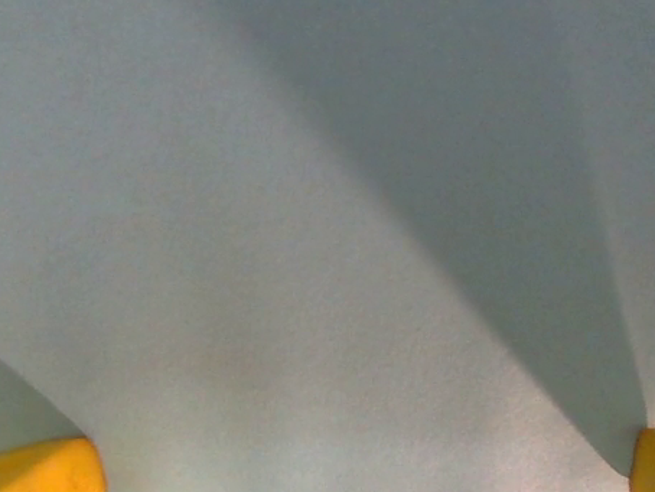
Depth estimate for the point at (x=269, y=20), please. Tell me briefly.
The estimated depth of the point at (x=269, y=20) from the camera is 6.5cm.

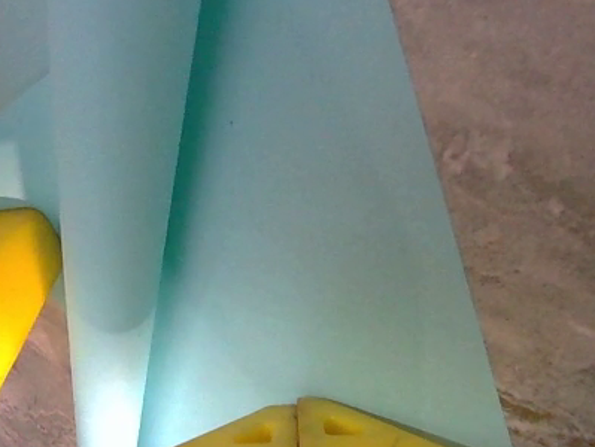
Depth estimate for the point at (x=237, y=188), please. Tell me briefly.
The estimated depth of the point at (x=237, y=188) from the camera is 8.6cm.

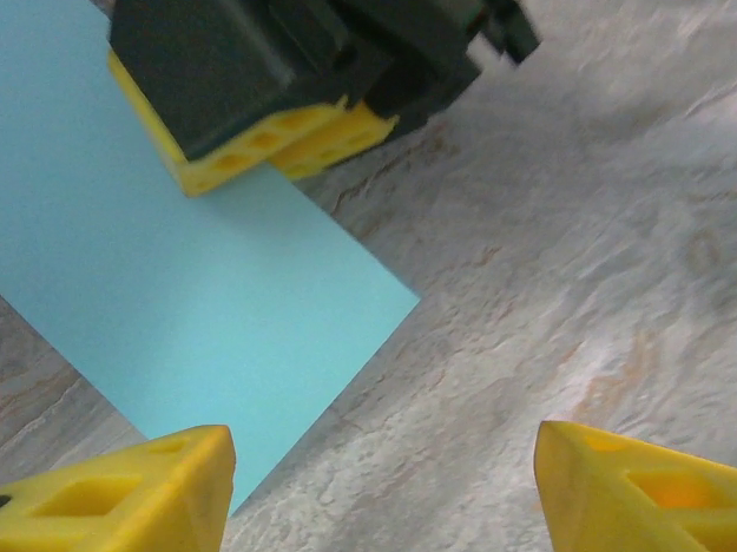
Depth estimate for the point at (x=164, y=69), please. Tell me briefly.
The estimated depth of the point at (x=164, y=69) from the camera is 10.0cm.

